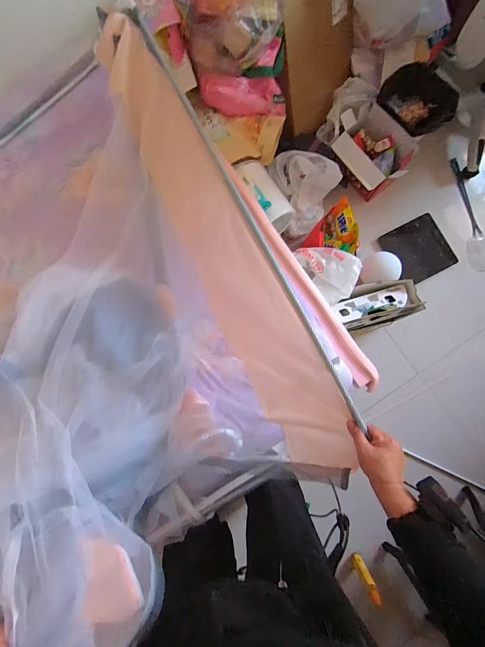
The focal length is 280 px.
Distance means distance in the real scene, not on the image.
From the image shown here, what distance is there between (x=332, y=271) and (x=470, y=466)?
1.149 metres

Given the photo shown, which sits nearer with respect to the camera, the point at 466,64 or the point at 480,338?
the point at 466,64

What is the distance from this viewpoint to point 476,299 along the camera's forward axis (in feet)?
4.139

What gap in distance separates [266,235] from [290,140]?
58.8 cm

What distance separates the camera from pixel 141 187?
781mm

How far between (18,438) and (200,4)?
1237 mm

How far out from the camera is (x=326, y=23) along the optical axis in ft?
3.519

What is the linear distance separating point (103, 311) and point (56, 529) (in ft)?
1.447

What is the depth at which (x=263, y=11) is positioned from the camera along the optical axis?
0.829 metres

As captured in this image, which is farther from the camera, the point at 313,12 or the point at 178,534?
the point at 313,12

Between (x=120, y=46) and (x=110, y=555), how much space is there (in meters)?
1.157

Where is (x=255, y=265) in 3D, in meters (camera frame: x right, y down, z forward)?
(0.030, -0.132, 0.647)

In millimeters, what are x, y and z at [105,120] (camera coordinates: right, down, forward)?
(-412, -610, 850)

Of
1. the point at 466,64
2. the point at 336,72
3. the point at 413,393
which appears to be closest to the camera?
the point at 466,64

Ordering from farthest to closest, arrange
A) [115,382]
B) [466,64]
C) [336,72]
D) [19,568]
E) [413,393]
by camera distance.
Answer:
[413,393], [336,72], [466,64], [115,382], [19,568]

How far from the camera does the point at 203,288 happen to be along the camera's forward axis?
2.508ft

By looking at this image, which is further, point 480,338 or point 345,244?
point 480,338

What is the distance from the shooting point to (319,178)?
3.761ft

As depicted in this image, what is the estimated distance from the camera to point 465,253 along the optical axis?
4.195ft

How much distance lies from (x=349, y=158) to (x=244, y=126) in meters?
0.453

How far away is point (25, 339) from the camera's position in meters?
0.692

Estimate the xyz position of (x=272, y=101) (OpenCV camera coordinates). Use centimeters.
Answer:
(11.0, -82.0, 104.9)

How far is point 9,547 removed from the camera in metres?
0.455
